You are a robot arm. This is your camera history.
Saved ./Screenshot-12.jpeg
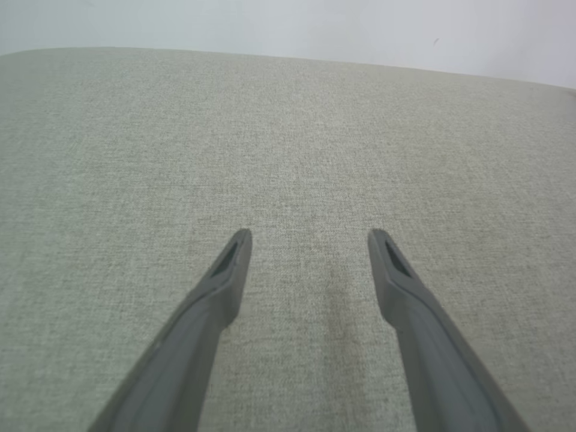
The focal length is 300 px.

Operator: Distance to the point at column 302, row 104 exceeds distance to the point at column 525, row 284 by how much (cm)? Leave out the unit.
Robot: 9.3
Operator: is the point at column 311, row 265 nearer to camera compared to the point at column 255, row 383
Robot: No.
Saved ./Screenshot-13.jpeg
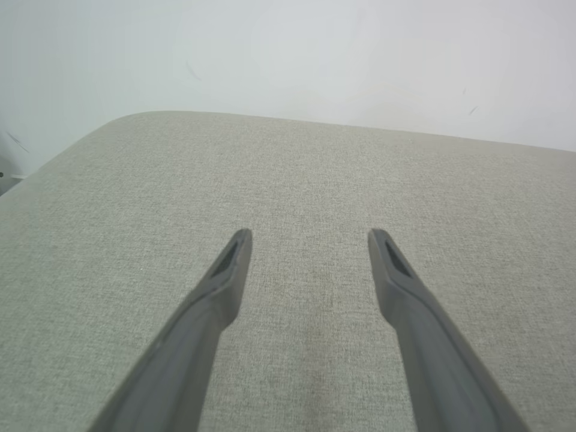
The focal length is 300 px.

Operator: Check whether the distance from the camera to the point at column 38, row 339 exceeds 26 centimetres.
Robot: No.
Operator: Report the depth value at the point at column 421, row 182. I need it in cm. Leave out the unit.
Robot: 28.3
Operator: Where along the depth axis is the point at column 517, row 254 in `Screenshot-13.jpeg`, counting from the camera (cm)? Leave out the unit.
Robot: 21.5
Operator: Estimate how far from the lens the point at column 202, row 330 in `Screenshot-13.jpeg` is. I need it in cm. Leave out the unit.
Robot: 7.1
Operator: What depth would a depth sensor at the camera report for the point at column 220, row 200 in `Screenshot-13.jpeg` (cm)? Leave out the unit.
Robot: 25.4
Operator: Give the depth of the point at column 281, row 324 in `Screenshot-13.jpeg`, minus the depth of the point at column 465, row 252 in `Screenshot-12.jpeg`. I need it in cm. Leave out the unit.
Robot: 3.2
